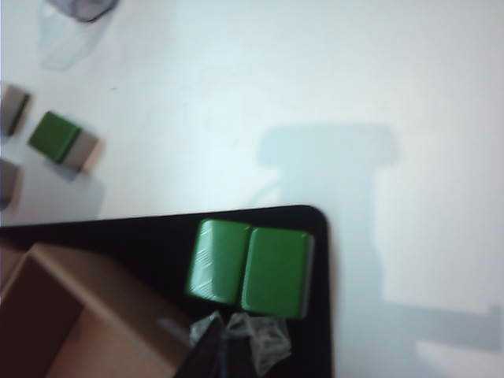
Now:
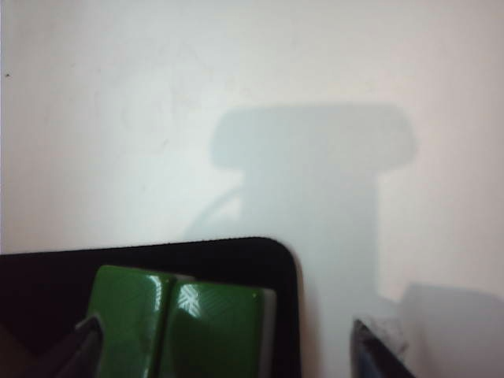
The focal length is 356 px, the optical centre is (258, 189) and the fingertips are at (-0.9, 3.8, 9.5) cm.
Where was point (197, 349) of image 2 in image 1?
[267, 267]
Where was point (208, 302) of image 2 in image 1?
[272, 240]
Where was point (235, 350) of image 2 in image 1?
[290, 268]
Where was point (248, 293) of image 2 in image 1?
[298, 234]
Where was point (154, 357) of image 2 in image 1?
[241, 273]
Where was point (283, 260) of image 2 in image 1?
[318, 219]
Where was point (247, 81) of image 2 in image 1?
[291, 102]
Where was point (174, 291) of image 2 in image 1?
[251, 234]
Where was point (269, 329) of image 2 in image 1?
[309, 260]
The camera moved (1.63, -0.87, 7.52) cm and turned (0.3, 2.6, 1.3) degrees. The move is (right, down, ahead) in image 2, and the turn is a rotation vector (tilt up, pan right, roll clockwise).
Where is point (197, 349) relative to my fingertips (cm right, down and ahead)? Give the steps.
Same point in image 1: (267, 267)
Lens distortion: small
Corrected for the turn = (267, 267) rotated by (-0.3, -2.6, -1.3) degrees = (253, 269)
Disparity in y = 269 − 349 = -80 px
Pixels from centre = 269 − 189 = 80 px
Depth = (focal length × move down − pixels from centre × move ahead) / disparity = (356 × (-0.87) − 80 × 7.52) / (-80) = (-309.72 − 601.6) / (-80) = -911.32 / (-80) = 11.4 cm
Right of the camera = (x − centre x) × depth / focal length = (197 − 258) × 11.4 / 356 = -2.0 cm
Down from the camera = (y − centre y) × depth / focal length = (349 − 189) × 11.4 / 356 = 5.1 cm
From the fingertips = (right, down, depth) − fingertips = (-2.0, 5.1, 11.4) − (-0.9, 3.8, 9.5) = (-1.1, 1.3, 1.9) cm
Is that point where the fingertips would close? no
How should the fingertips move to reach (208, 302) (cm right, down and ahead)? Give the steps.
Same point in image 1: (272, 240)
Lens distortion: small
Corrected for the turn = (272, 240) rotated by (-0.3, -2.6, -1.3) degrees = (257, 242)
Disparity in y = 242 − 302 = -60 px
Pixels from centre = 242 − 189 = 53 px
Depth = (focal length × move down − pixels from centre × move ahead) / disparity = (356 × (-0.87) − 53 × 7.52) / (-60) = (-309.72 − 398.56) / (-60) = -708.28 / (-60) = 11.8 cm
Right of the camera = (x − centre x) × depth / focal length = (208 − 258) × 11.8 / 356 = -1.7 cm
Down from the camera = (y − centre y) × depth / focal length = (302 − 189) × 11.8 / 356 = 3.7 cm
From the fingertips = (right, down, depth) − fingertips = (-1.7, 3.7, 11.8) − (-0.9, 3.8, 9.5) = (-0.8, -0.1, 2.3) cm
Is that point where the fingertips would close? no
